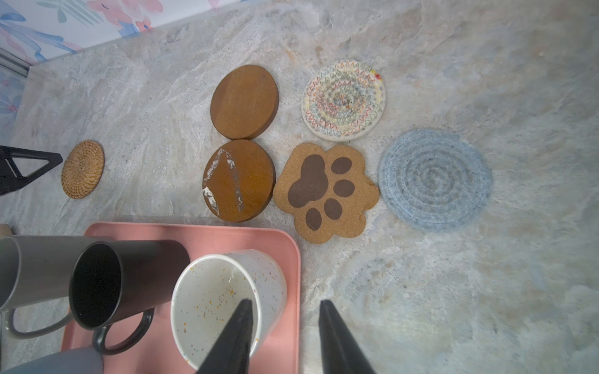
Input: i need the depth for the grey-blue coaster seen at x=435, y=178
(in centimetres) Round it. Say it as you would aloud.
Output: twenty-four centimetres
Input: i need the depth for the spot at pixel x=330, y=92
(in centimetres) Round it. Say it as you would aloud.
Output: twenty-nine centimetres
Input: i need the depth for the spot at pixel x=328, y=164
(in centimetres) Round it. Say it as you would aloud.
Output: twenty-seven centimetres
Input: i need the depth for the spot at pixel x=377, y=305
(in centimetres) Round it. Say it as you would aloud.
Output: twenty-four centimetres
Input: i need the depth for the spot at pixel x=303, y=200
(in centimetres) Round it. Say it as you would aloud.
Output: twenty-seven centimetres
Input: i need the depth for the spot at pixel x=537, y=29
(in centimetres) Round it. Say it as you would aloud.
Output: twenty-five centimetres
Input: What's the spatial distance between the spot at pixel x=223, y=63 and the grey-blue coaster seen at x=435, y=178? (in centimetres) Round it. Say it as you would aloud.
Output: thirty-four centimetres
